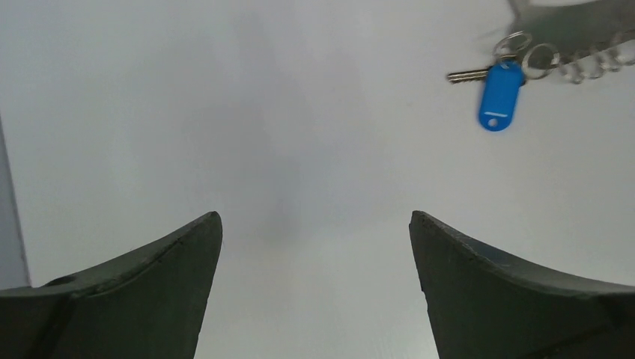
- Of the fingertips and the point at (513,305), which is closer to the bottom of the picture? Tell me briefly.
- The point at (513,305) is closer to the bottom edge than the fingertips.
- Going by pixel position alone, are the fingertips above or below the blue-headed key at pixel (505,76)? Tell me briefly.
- In the picture, the fingertips are below the blue-headed key at pixel (505,76).
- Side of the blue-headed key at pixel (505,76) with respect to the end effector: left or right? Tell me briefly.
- Right, as far as I can tell.
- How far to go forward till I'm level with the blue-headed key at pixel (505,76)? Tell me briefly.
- 115 millimetres from the fingertips.
